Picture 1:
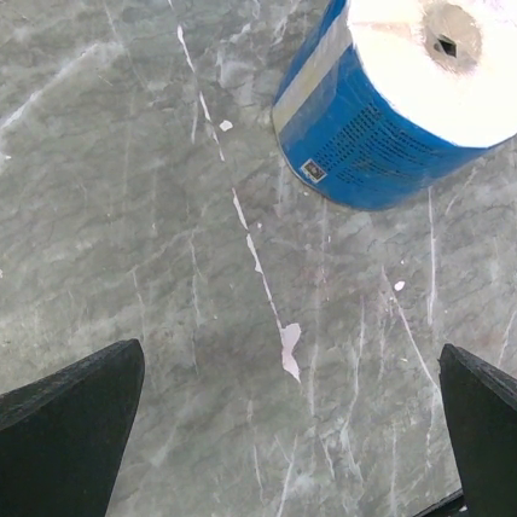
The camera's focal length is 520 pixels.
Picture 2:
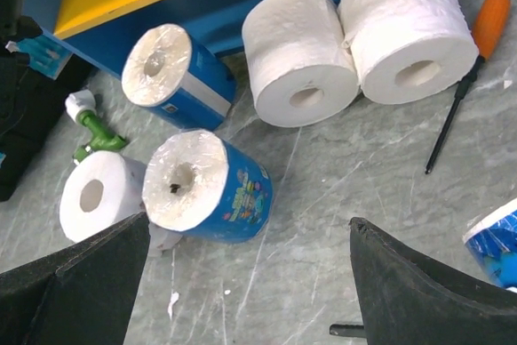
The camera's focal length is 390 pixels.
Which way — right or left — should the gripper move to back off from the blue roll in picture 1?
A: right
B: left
B
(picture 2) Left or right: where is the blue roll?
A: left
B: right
A
